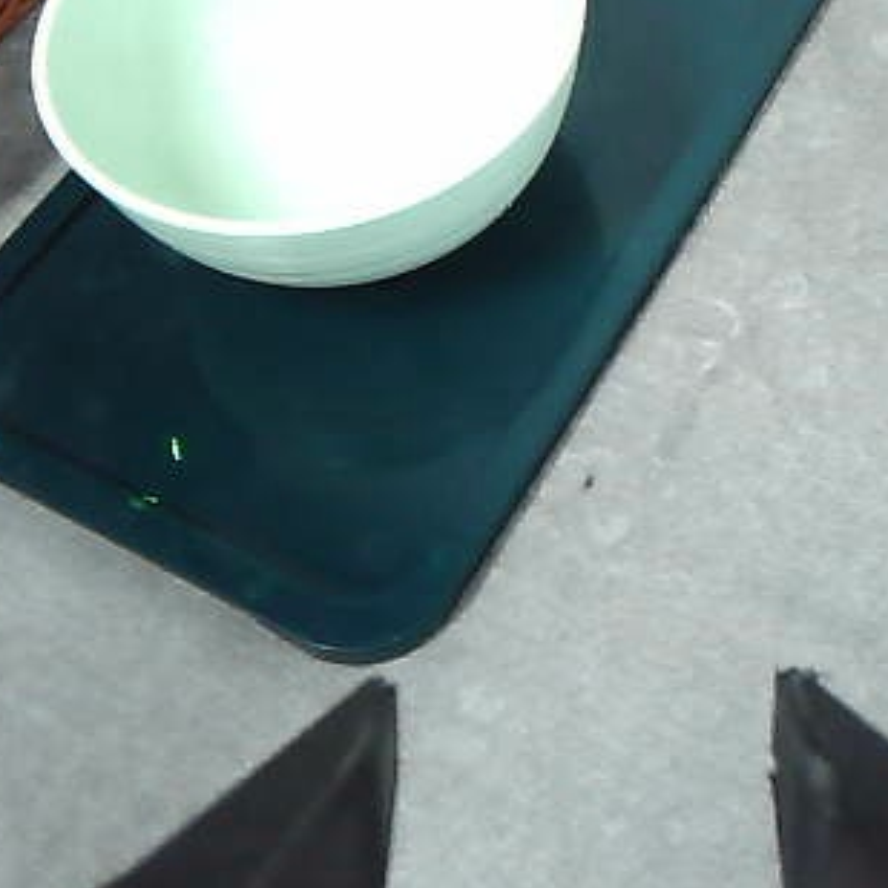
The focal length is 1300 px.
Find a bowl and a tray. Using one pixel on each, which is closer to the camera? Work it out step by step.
Bowl: pixel (303, 58), depth ≈ 36.2 cm
Tray: pixel (320, 455), depth ≈ 32.0 cm
Depths: 32.0 < 36.2
Closer to the camera: tray
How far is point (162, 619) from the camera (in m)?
0.306
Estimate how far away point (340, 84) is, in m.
0.362
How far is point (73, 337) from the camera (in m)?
0.342
